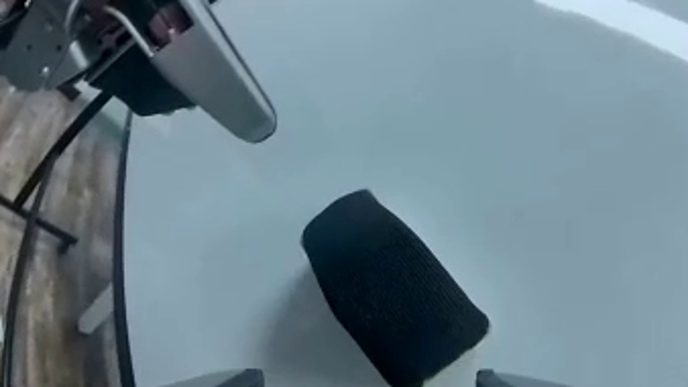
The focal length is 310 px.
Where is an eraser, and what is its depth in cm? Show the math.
Location: (395, 292)
Endpoints: (342, 327), (430, 251)
Size in pixels = sqrt((430 - 342)**2 + (327 - 251)**2) = 116 px
Real size ~ 5.4 cm
Distance = focal length * real size / size in pixels = 310 * 5.4 / 116 = 14.4 cm
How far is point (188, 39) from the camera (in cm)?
10.9
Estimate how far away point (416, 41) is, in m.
0.281
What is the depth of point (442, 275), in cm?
13.8
